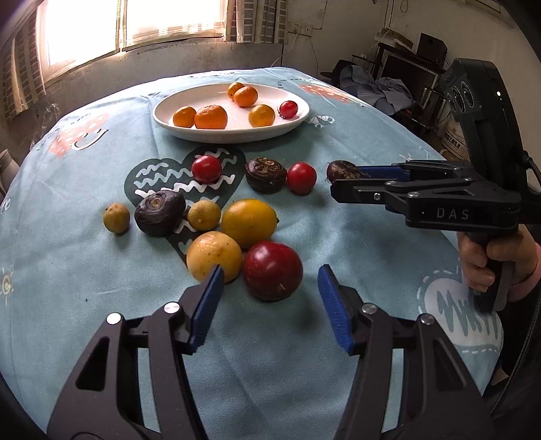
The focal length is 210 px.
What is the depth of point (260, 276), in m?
0.120
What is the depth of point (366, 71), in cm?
99.9
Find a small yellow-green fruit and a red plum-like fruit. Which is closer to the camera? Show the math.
Small yellow-green fruit: at (116, 217), depth ≈ 14.6 cm
Red plum-like fruit: at (272, 269), depth ≈ 12.1 cm
Comparison: 12.1 < 14.6
Closer to the camera: red plum-like fruit
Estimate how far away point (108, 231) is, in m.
0.153
